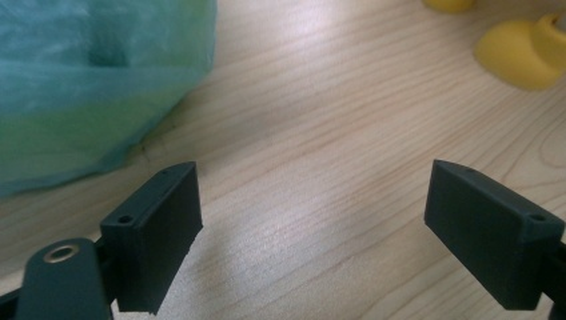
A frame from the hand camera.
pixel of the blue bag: (94, 86)
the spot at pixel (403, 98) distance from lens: 16 cm
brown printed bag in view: NO
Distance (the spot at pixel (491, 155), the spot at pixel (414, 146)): 4 cm
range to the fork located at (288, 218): Not found
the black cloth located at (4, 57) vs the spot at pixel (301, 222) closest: Not found
